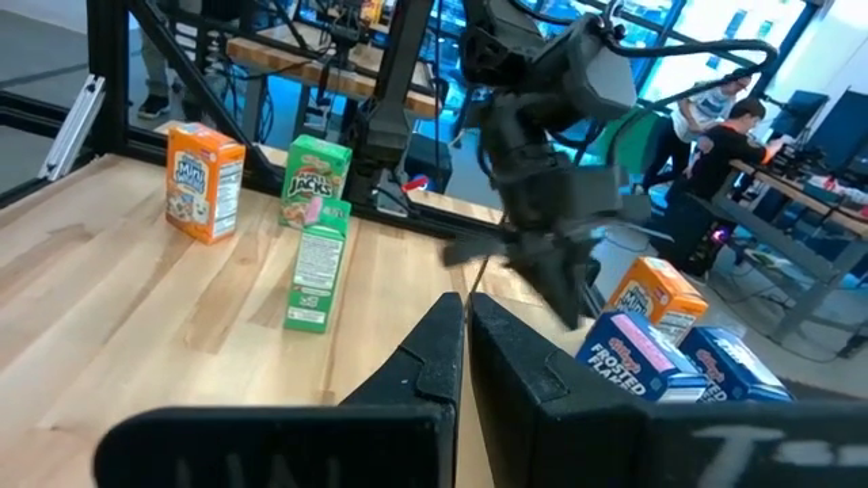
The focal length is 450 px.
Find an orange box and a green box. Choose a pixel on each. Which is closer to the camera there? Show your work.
Orange box: pixel (204, 155), depth ≈ 48.6 cm
Green box: pixel (327, 221), depth ≈ 41.1 cm
Comparison: 41.1 < 48.6
Closer to the camera: green box
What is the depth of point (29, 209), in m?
0.48
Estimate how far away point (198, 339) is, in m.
0.40
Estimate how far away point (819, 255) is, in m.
2.75
